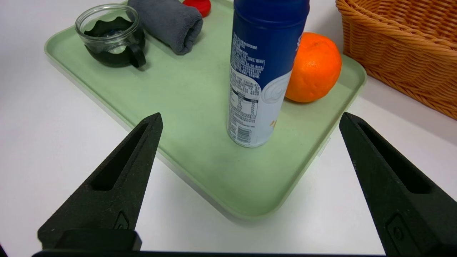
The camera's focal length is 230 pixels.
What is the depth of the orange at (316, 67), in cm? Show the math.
Physical size ≈ 7.2 cm
Edge pixels: (307, 102), (325, 36)
Size in the image = √((325 - 307)² + (102 - 36)²) = 68 px
Depth = focal length × physical size / size in the image = 230 × 7.2 / 68 = 24.4 cm
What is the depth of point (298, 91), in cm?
25.2
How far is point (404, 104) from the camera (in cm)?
29.5
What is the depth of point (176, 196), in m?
0.221
